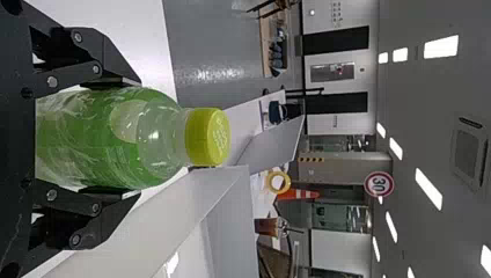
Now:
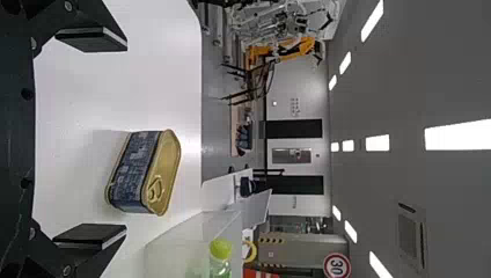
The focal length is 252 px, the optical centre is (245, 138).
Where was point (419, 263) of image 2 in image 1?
[476, 182]
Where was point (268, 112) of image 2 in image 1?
[304, 24]
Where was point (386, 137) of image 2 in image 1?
[453, 39]
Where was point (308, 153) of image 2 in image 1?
[351, 68]
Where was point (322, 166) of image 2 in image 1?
[367, 81]
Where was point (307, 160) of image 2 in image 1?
[350, 76]
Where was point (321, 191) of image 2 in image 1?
[364, 109]
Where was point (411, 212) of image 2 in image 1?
[476, 128]
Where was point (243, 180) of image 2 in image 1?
[272, 105]
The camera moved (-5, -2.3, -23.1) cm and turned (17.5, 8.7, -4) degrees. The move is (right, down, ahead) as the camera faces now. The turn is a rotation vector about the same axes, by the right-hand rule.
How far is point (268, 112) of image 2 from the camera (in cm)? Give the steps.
Match in image 1: (304, 24)
Lens distortion: small
Without the rotation = (304, 24) rotated by (-17.5, -8.7, 4) degrees = (266, 112)
Parallax in x = 266 − 268 = -2 px, too small to triangulate
Estimated depth ≈ 1073.9 cm
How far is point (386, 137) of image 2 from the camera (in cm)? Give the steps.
Match in image 1: (453, 39)
Lens distortion: small
Without the rotation = (453, 39) rotated by (-17.5, -8.7, 4) degrees = (389, 137)
Parallax in x = 389 − 386 = 3 px, too small to triangulate
Estimated depth ≈ 451.3 cm
